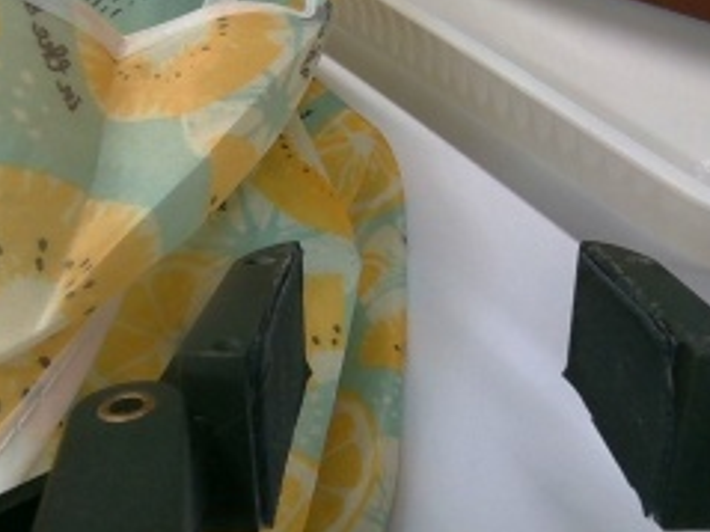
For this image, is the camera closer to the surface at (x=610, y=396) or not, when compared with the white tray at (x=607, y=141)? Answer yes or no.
Yes.
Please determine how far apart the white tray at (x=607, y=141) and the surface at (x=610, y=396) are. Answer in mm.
70 millimeters.
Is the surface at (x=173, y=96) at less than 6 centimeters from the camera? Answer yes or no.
No.
